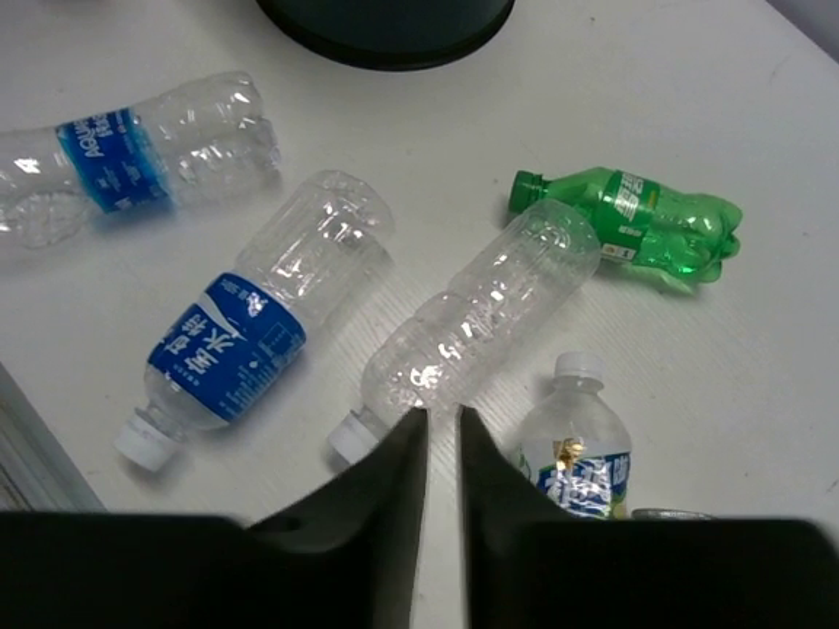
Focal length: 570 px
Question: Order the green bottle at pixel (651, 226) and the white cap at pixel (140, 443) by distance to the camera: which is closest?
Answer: white cap

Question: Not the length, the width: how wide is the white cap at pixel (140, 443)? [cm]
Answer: 2.7

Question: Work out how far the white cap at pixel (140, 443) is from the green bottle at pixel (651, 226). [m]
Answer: 0.338

